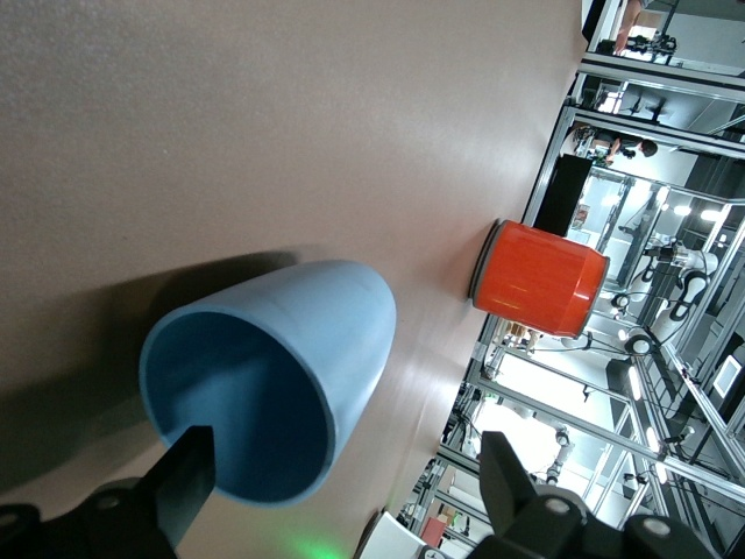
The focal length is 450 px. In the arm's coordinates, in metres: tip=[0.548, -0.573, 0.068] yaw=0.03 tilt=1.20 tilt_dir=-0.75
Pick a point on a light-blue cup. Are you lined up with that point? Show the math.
Light-blue cup: at (272, 361)
Going straight down, the gripper lands at: (313, 437)
Error right in the picture: about 0.024 m (as if seen from straight overhead; perspective puts the point's pixel left of the landing spot)
Error up in the picture: about -0.007 m (as if seen from straight overhead; perspective puts the point's pixel above the landing spot)
Picture right, in the arm's axes = (cos(yaw), sin(yaw)) = (cos(0.03), sin(0.03)) = (1.000, 0.030)
Picture up, in the arm's axes = (-sin(yaw), cos(yaw)) = (-0.030, 1.000)
Move = error right * picture right + error up * picture up = 0.024 * (1.000, 0.030) + (-0.007) * (-0.030, 1.000) = (0.024, -0.006) m
New position = tip + move = (0.548, -0.573) + (0.024, -0.006) = (0.572, -0.579) m
Distance to move = sqrt(0.024^2 + (-0.006)^2) = 0.025 m
Lined up (within 0.02 m)? 0.025 >= 0.02, so no
